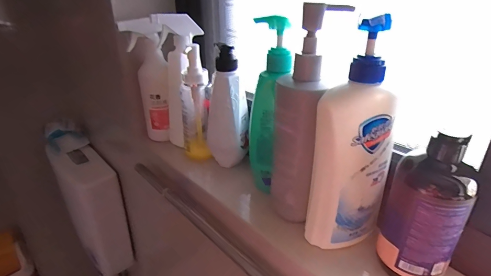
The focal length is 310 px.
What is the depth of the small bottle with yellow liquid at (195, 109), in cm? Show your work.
Edge pixels: (192, 43), (198, 160)
True span ≈ 20.8 cm
Span in the image = √((198 - 192)² + (160 - 43)²) = 117 px
Distance = focal length · true span / span in the image = 310 · 20.8 / 117 = 55.1 cm
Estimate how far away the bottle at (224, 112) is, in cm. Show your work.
Edge pixels: (230, 45), (226, 168)
True span ≈ 20.3 cm
Span in the image = √((230 - 226)² + (168 - 45)²) = 123 px
Distance = focal length · true span / span in the image = 310 · 20.3 / 123 = 51.2 cm
